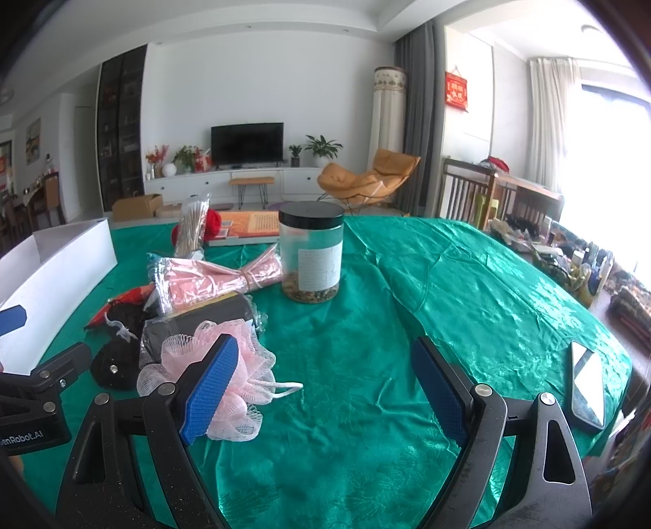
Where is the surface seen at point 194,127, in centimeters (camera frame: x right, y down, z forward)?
(-154.5, -171.6, 239.6)

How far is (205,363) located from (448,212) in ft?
8.72

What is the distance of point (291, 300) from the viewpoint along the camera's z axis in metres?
0.33

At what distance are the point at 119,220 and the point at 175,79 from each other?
187.0 centimetres

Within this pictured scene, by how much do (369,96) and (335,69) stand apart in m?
0.54

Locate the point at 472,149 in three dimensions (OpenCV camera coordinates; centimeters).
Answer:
(166.0, -131.7, 217.2)

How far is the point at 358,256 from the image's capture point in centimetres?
46.0

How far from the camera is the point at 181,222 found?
16.29 inches

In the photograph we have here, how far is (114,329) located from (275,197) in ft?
9.11

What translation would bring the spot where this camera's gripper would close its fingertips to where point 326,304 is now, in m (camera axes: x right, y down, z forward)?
(0.005, 0.010, 0.199)

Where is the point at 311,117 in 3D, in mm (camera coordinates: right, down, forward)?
(-131, -1795, 2586)

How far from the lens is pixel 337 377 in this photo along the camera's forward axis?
0.737 ft

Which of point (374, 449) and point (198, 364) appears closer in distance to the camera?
point (198, 364)

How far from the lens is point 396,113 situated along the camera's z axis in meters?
2.36

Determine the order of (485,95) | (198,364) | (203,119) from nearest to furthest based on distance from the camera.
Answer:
(198,364), (485,95), (203,119)

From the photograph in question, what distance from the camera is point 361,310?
32.1cm

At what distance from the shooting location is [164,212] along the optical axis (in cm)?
234.3

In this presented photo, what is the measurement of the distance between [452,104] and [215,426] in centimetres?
282.9

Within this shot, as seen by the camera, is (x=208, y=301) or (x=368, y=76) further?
(x=368, y=76)

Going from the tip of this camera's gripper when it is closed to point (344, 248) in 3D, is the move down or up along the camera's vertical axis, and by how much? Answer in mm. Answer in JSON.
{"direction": "up", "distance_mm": 79}

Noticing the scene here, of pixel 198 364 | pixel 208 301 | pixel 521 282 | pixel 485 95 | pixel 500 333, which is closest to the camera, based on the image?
pixel 198 364

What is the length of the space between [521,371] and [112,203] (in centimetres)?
398.1

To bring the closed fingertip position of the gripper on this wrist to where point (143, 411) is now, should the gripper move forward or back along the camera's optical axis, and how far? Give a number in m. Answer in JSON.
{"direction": "back", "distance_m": 0.076}

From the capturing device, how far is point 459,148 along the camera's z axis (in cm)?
214.6

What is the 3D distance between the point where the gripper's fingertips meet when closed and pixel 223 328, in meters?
0.09

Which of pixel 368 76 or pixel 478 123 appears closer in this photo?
pixel 478 123

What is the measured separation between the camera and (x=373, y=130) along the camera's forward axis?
259.4 cm
